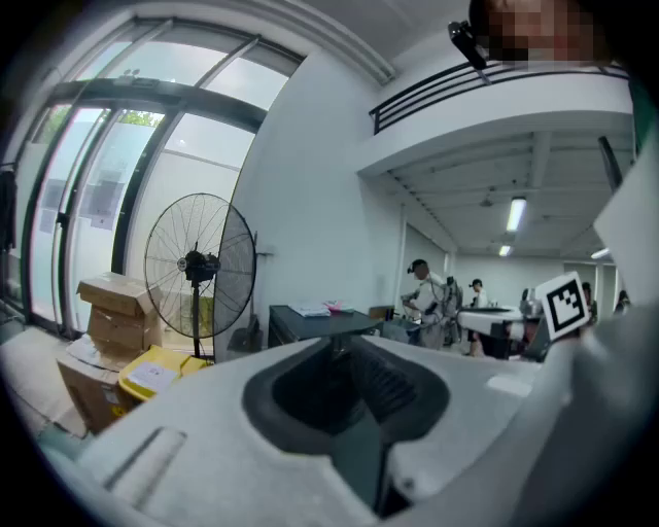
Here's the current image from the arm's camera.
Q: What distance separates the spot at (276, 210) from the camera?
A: About 123 cm
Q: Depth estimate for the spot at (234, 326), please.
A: About 103 cm
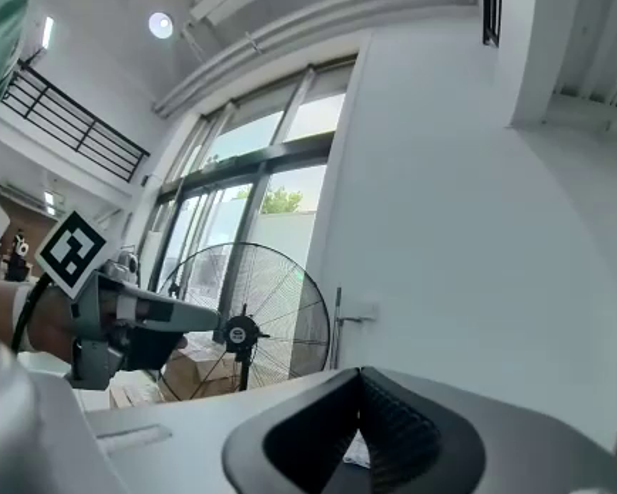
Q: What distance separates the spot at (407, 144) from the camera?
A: About 114 cm
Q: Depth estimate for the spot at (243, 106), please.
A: About 332 cm
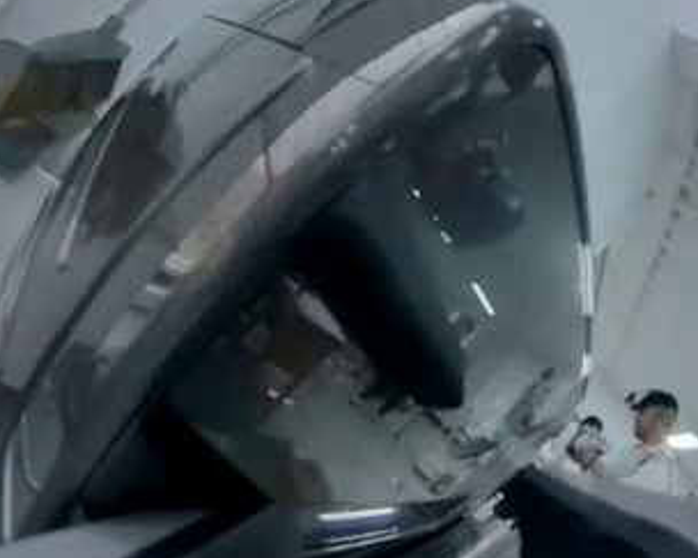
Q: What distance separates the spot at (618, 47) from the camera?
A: About 89 cm
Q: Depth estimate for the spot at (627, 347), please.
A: About 362 cm
